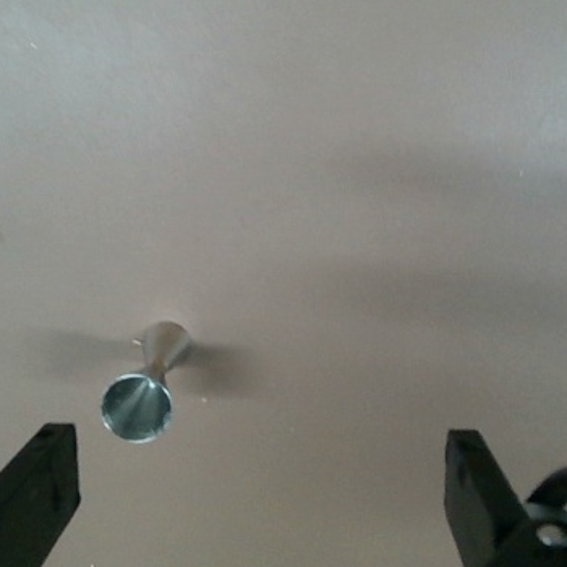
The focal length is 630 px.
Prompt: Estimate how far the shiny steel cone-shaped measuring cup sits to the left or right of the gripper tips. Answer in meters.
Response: Maybe 0.103 m to the left.

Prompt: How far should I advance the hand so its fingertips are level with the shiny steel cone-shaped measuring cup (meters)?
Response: 0.258 m from the fingertips.

